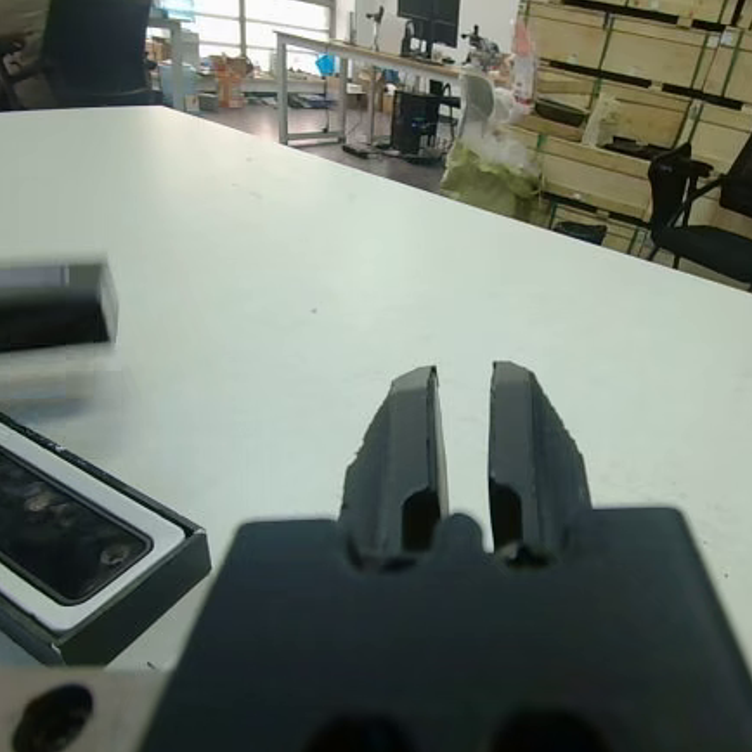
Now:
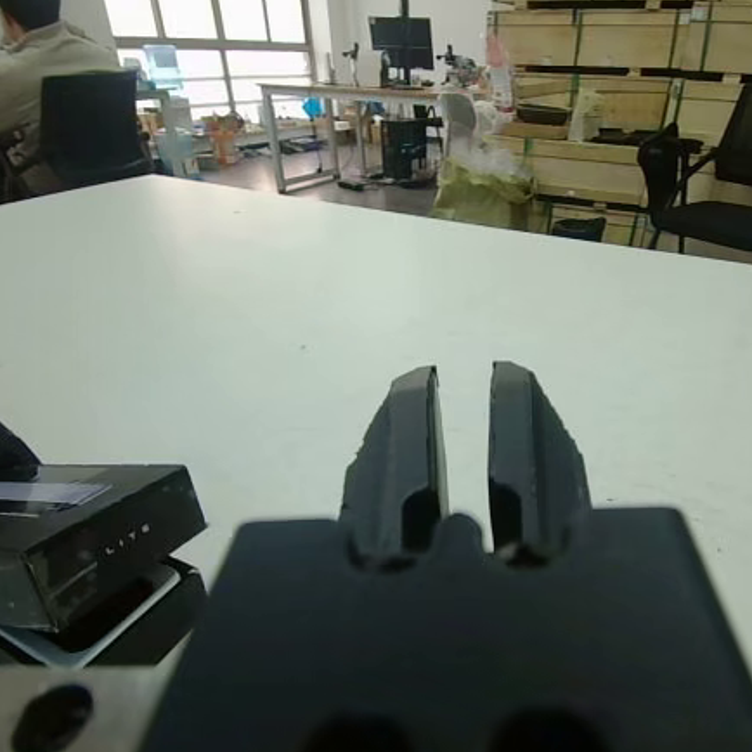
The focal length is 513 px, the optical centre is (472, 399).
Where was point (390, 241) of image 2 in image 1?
[406, 216]
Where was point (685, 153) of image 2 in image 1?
[694, 175]
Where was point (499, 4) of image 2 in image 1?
out of view
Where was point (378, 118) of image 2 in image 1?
[392, 87]
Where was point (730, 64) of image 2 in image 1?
[751, 95]
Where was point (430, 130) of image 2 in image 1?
[443, 109]
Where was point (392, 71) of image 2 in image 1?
[414, 42]
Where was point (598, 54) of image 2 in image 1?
[624, 62]
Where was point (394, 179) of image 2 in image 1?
[400, 152]
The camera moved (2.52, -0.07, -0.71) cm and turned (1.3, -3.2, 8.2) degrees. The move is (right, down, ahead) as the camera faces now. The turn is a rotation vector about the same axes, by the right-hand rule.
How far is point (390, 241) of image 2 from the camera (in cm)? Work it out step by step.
Same point in image 1: (406, 216)
Lens distortion: small
Corrected for the turn = (406, 216) rotated by (-1.3, 3.2, -8.2) degrees = (411, 239)
Disparity in x = 411 - 390 = 21 px
Pixels from centre = 411 - 472 = -61 px
Depth = (focal length * move right - pixels from centre * move ahead) / disparity = (513 * 2.52 - (-61) * (-0.71)) / 21 = (1292.76 - 43.31) / 21 = 1249.45 / 21 = 59.5 cm
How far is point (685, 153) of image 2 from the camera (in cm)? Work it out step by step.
Same point in image 1: (694, 175)
Lens distortion: small
Corrected for the turn = (694, 175) rotated by (-1.3, 3.2, -8.2) degrees = (692, 152)
Disparity in x = 692 - 685 = 7 px, too small to triangulate
Depth: about 205.0 cm
